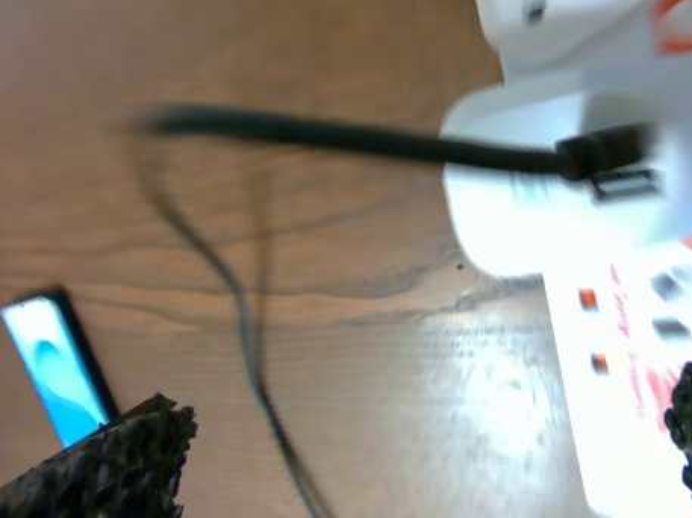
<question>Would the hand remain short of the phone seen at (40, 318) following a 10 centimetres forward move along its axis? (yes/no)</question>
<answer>yes</answer>
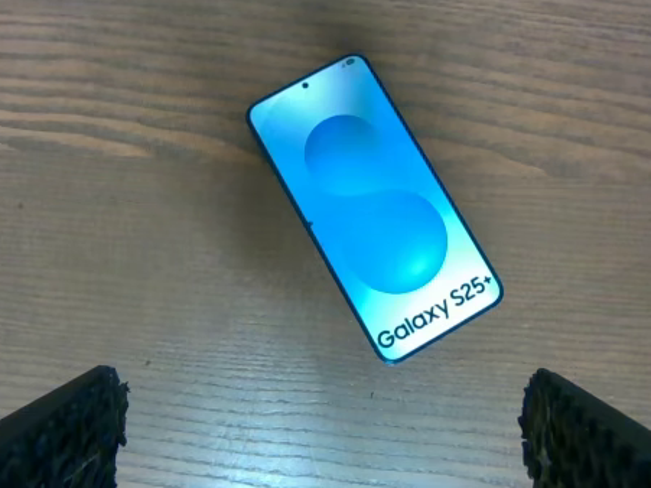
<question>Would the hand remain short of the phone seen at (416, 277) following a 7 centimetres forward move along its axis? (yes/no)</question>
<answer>yes</answer>
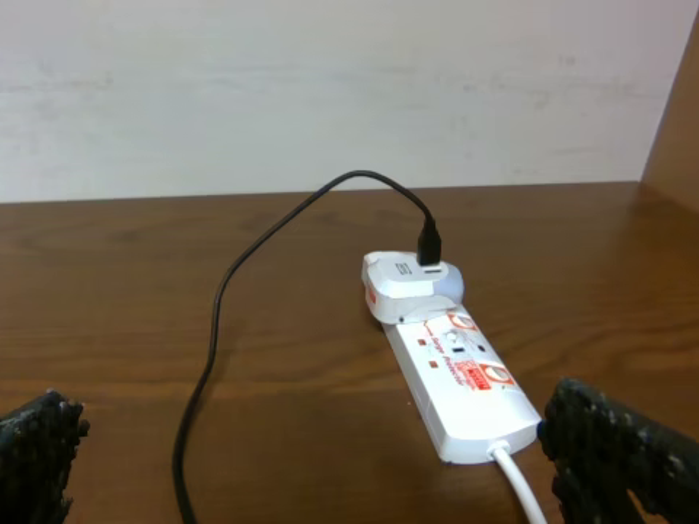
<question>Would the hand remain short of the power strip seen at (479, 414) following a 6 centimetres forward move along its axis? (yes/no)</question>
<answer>yes</answer>
